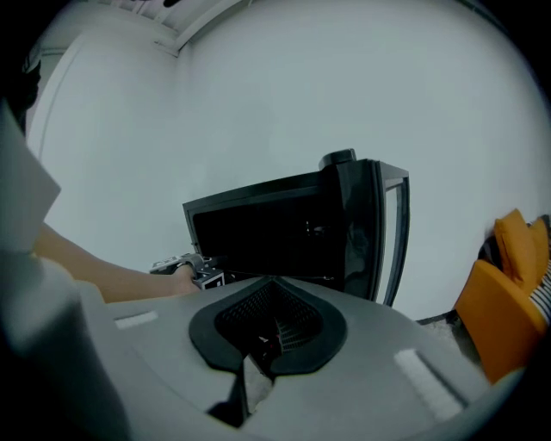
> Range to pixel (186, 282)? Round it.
The depth of pixel (186, 282) is 17 cm.
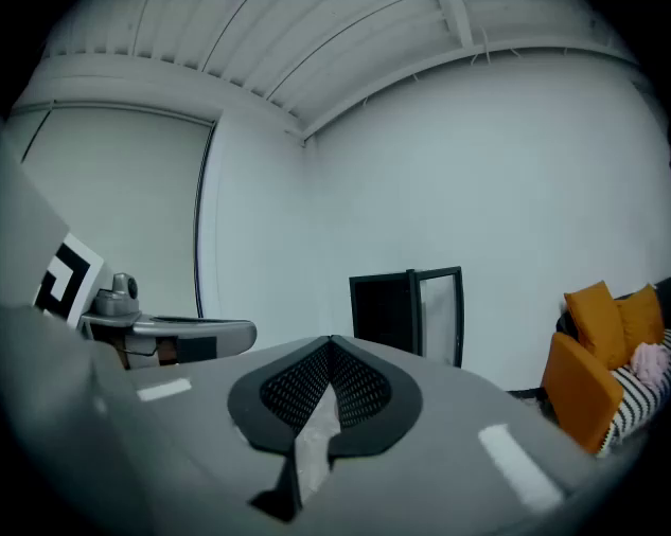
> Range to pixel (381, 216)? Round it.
The depth of pixel (381, 216) is 123 cm.
